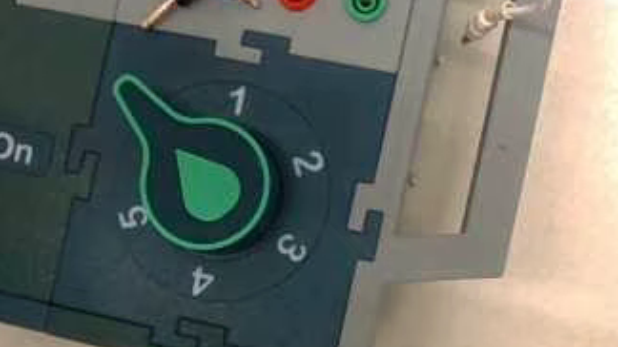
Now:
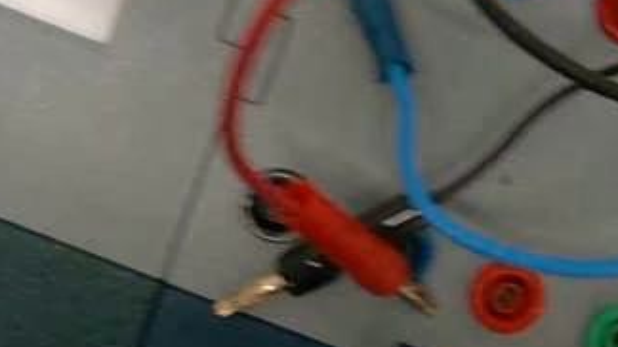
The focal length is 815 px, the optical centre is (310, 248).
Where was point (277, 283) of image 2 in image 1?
[171, 1]
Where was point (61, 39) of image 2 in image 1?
out of view
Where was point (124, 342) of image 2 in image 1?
[96, 59]
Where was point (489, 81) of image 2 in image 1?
out of view
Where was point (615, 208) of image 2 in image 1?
out of view
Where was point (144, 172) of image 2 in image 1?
out of view
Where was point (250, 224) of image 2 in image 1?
out of view
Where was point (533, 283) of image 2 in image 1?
out of view
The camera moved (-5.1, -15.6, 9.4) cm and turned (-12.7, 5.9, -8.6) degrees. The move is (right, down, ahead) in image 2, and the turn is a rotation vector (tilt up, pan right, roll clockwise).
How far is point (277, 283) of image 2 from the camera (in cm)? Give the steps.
Same point in image 1: (171, 1)
Lens distortion: small
Corrected for the turn = (171, 1) rotated by (12.7, -5.9, 8.6) degrees = (122, -250)
Disparity in y = -250 - 283 = -533 px
Pixels from centre = -250 - 248 = -498 px
Depth = (focal length * move down - pixels from centre * move ahead) / disparity = (815 * (-15.6) - (-498) * 9.4) / (-533) = (-12714 - (-4681.2)) / (-533) = -8032.8 / (-533) = 15.1 cm
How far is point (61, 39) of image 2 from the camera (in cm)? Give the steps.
Same point in image 1: out of view, so can't triangulate
Depth by eye: about 14.8 cm
